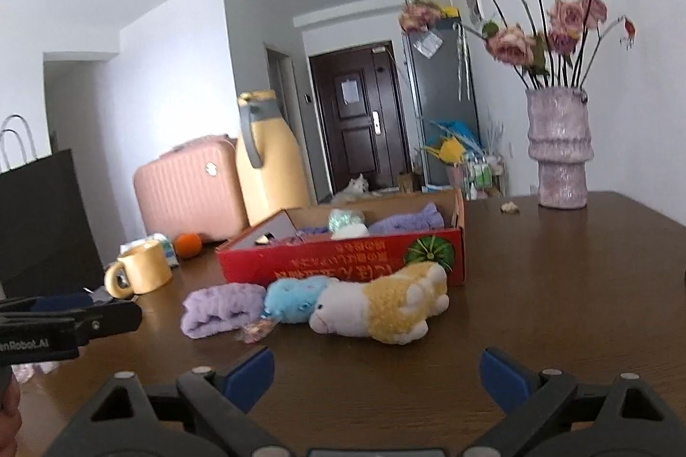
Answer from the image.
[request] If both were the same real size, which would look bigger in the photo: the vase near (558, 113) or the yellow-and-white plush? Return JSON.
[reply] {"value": "the yellow-and-white plush"}
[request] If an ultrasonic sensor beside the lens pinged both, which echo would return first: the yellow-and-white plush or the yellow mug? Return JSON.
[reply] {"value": "the yellow-and-white plush"}
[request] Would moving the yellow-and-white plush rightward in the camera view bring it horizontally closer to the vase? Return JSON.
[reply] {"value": "yes"}
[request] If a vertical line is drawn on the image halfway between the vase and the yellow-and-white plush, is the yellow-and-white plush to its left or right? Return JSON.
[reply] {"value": "left"}
